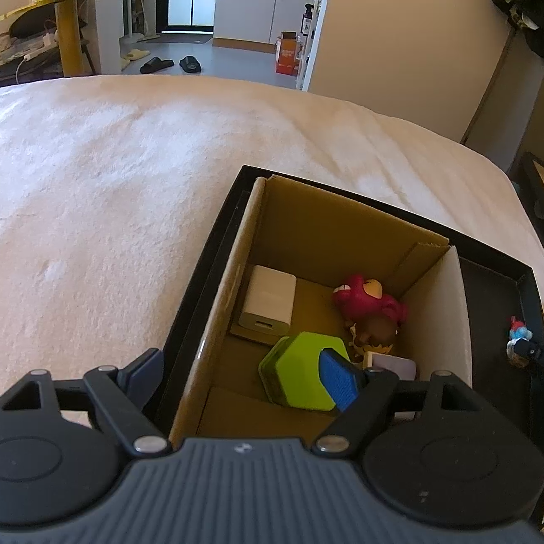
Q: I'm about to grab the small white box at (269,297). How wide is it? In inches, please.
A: 1.4 in.
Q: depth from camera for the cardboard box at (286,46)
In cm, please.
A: 162.7 cm.
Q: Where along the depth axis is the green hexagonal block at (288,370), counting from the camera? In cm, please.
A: 17.5 cm.
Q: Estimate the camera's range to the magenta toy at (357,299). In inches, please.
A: 8.9 in.
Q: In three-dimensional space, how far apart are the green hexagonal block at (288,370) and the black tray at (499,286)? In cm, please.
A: 33.7 cm.
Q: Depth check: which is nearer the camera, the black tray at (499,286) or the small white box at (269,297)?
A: The small white box.
